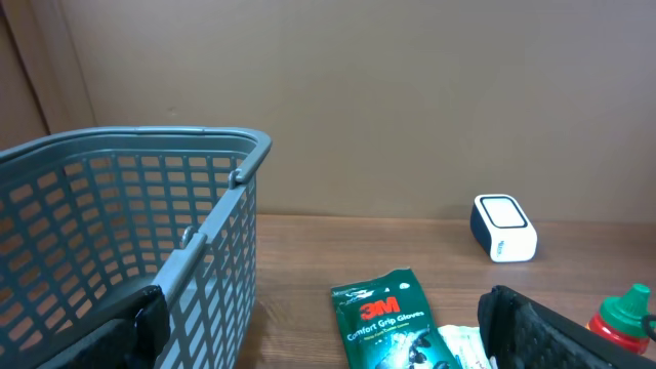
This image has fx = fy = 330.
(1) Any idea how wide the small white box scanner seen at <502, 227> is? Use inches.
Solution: around 4.0in
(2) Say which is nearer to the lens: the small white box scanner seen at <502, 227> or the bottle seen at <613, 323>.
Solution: the bottle
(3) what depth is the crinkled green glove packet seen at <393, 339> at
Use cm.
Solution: around 43.5cm
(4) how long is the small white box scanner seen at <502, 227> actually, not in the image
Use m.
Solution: around 0.147m
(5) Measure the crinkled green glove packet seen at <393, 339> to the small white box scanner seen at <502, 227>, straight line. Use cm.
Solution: around 33.3cm
